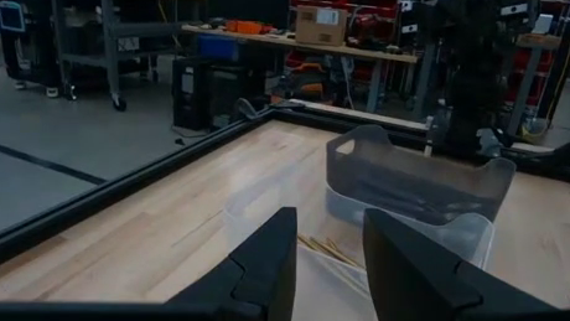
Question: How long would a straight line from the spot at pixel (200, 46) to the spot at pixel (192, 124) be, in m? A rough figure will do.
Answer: About 0.71 metres.

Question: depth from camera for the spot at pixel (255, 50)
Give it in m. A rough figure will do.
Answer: About 3.38 metres from the camera.

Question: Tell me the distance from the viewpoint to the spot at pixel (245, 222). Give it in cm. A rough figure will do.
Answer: The depth is 44 centimetres.

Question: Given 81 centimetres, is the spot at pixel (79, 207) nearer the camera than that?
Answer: Yes.

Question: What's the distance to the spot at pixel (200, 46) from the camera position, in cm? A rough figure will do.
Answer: 344 centimetres, roughly.

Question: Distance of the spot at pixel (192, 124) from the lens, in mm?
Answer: Close to 3241 millimetres.

